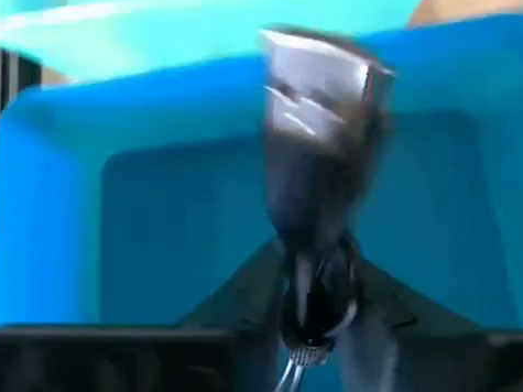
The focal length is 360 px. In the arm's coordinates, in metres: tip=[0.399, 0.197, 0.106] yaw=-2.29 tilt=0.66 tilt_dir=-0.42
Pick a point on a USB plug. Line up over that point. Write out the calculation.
USB plug: at (318, 100)
Where the gripper would land: (307, 259)
Error right in the image: about 0.011 m
Error up in the image: about 0.021 m
Image right, in the arm's axes = (cos(yaw), sin(yaw)) = (cos(-2.29), sin(-2.29)) = (-0.659, -0.752)
Image up, in the arm's axes = (-sin(yaw), cos(yaw)) = (0.752, -0.659)
Move = error right * image right + error up * image up = 0.011 * (-0.659, -0.752) + 0.021 * (0.752, -0.659) = (0.009, -0.022) m
Target = tip + move = (0.399, 0.197) + (0.009, -0.022) = (0.408, 0.175) m
Length of the move = sqrt(0.009^2 + (-0.022)^2) = 0.024 m
Lined up to begin with (within 0.02 m)? 0.024 >= 0.02, so no
